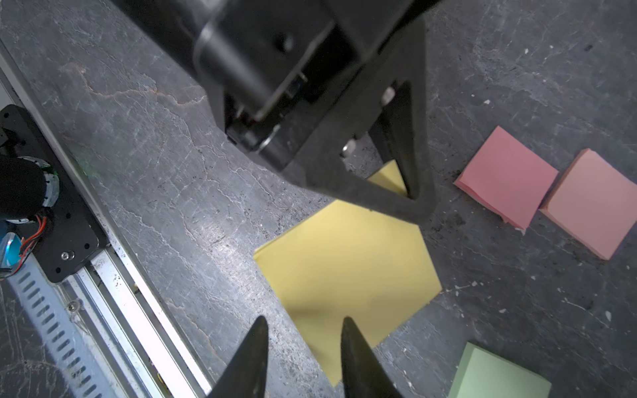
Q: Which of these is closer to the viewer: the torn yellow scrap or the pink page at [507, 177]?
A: torn yellow scrap
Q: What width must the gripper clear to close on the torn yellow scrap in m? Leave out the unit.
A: 0.076
